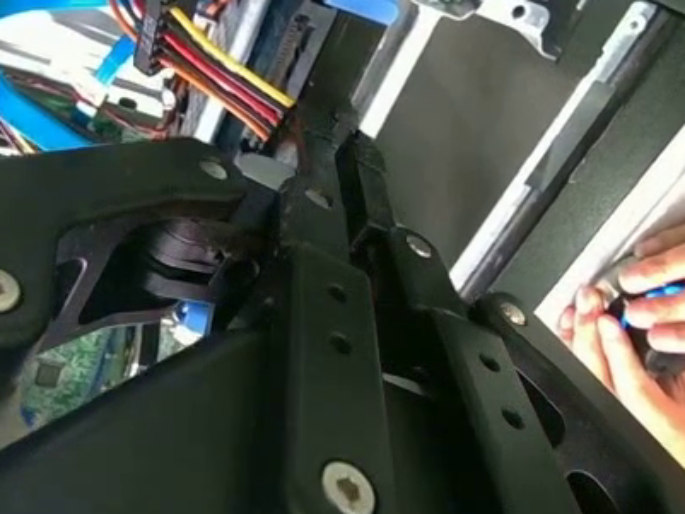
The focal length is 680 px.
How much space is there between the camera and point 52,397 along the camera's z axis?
1.381ft

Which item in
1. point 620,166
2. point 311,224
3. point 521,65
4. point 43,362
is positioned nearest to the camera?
point 311,224

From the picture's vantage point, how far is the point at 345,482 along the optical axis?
6.7 cm

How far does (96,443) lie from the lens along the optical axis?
2.53 inches

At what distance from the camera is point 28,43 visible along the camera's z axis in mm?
291

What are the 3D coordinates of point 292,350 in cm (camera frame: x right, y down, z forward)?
(-0.6, 1.1, 7.9)

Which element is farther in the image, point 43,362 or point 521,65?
point 43,362

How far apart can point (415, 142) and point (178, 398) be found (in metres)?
0.23

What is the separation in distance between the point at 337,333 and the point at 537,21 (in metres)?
0.11

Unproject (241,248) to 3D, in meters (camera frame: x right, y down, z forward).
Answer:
(-0.017, -0.002, 0.116)

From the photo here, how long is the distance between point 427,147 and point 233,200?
173 mm

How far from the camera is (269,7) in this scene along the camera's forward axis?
0.16 m

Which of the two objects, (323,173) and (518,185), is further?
(518,185)

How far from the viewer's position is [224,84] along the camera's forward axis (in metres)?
0.15

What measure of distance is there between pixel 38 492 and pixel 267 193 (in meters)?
0.07

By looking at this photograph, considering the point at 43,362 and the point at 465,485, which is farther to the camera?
the point at 43,362

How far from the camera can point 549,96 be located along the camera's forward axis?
7.02 inches

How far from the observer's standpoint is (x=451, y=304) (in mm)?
116

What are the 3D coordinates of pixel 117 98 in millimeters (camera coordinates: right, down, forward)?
(-107, -75, 308)

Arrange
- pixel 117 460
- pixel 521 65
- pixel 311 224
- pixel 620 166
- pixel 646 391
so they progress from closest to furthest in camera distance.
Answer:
pixel 117 460 < pixel 311 224 < pixel 620 166 < pixel 521 65 < pixel 646 391

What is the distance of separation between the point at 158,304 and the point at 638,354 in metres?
0.39

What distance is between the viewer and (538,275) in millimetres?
191

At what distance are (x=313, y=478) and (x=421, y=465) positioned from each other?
0.02 metres
